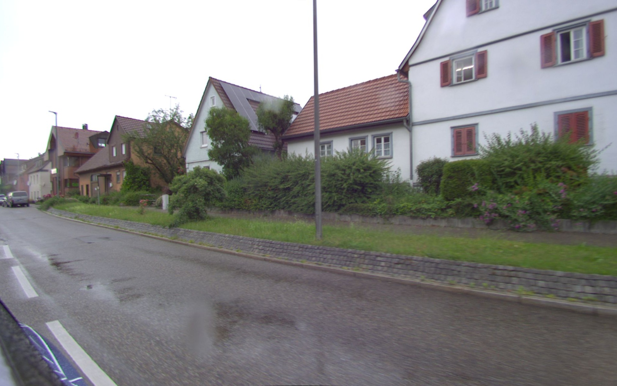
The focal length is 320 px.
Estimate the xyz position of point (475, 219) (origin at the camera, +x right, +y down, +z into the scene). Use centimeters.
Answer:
(470, 74, 876)

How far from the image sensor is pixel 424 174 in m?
11.6

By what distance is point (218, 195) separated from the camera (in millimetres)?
12391

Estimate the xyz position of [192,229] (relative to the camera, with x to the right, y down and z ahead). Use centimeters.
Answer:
(-366, 118, 1051)

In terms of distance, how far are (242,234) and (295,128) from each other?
9.76 m

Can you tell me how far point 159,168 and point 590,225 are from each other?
111 feet

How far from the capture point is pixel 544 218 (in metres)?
7.89

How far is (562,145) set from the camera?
8670 millimetres

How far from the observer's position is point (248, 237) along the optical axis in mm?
8561

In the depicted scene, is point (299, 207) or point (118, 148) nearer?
point (299, 207)

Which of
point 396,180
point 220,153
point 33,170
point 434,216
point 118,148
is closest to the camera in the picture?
point 434,216

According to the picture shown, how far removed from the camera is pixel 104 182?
35.0 metres

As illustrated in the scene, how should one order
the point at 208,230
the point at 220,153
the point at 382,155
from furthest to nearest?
the point at 220,153
the point at 382,155
the point at 208,230

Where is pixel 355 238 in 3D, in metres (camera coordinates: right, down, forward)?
(1.18, 1.02, 7.30)

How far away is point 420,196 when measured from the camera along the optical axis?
10.2m

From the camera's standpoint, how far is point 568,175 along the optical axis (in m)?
8.48

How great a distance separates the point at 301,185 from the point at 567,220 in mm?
8366

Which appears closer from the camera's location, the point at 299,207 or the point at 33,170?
the point at 299,207

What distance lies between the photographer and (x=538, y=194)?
8.09m

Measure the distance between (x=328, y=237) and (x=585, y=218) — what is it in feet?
19.7

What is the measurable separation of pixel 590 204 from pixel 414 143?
6.40 metres

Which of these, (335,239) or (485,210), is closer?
(335,239)

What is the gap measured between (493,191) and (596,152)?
155 inches
